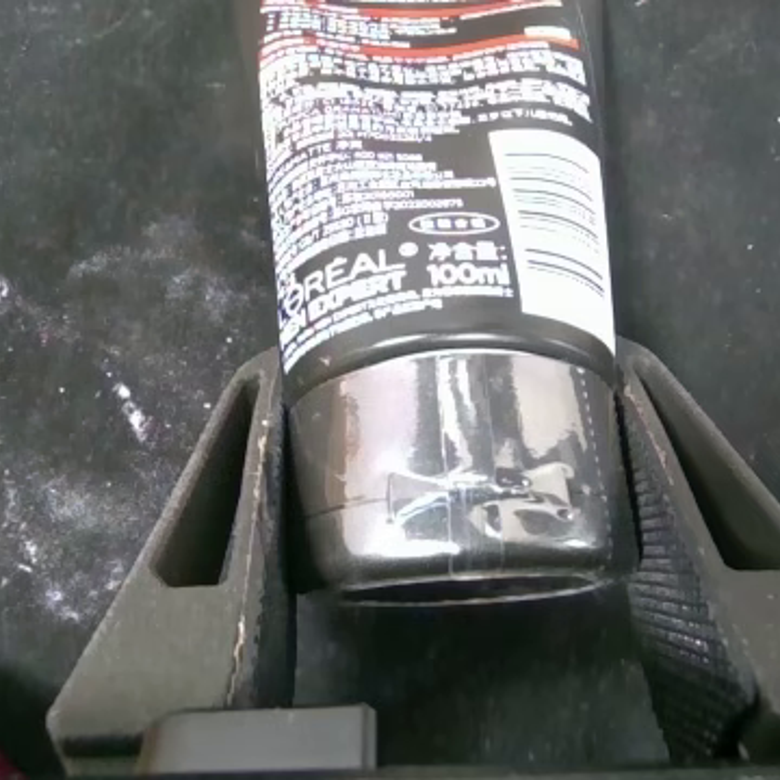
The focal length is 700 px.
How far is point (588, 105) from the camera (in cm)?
11.6
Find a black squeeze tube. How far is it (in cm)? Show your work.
Position in the image: (445, 267)
Edge pixels: (279, 305), (610, 289)
Apparent size = √((610 - 279)² + (305 - 289)²) = 331 px
True size ≈ 4.9 cm
Distance = focal length · true size / apparent size = 700 · 4.9 / 331 = 10.4 cm
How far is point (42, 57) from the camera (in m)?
0.14
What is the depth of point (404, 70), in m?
0.11
